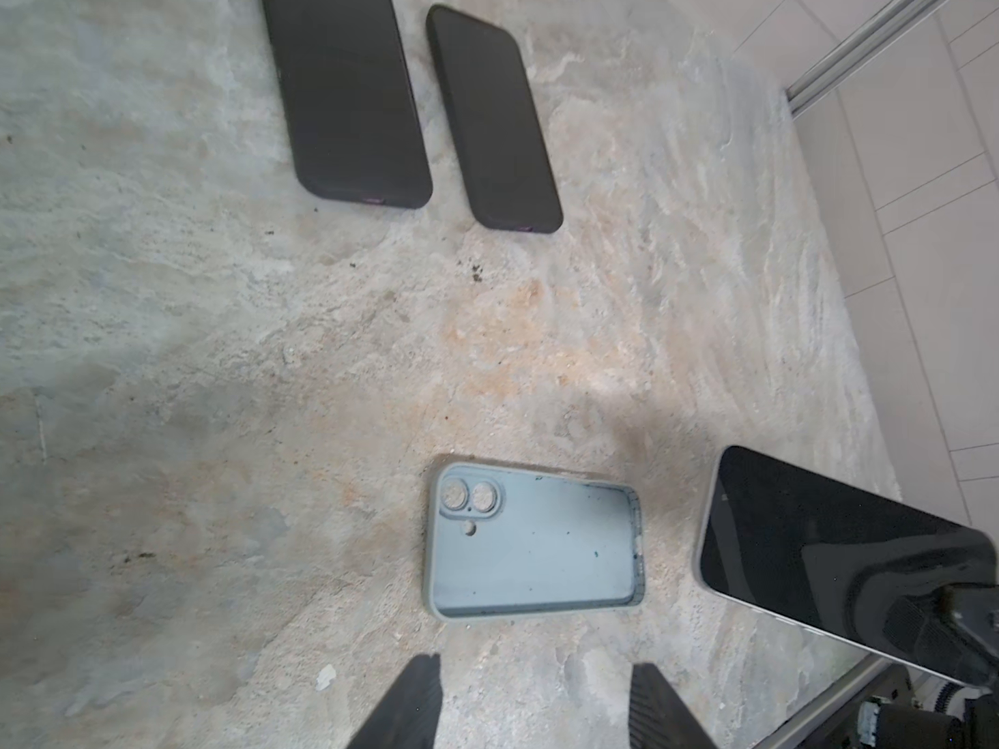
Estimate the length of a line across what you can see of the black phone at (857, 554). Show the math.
Real size ≈ 7.0 cm
Opposite edges: (829, 634), (878, 495)
Apparent size = sqrt((878 - 829)^2 + (634 - 495)^2) = 147 px
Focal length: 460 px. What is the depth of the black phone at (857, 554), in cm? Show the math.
Depth = focal length * real size / apparent size = 460 * 7.0 / 147 = 21.9 cm
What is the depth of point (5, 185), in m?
0.175
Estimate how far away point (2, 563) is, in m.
0.152
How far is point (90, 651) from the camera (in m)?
0.159
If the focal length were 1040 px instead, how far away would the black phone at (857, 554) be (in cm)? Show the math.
Depth = focal length * real size / apparent size = 1040 * 7.0 / 147 = 49.5 cm
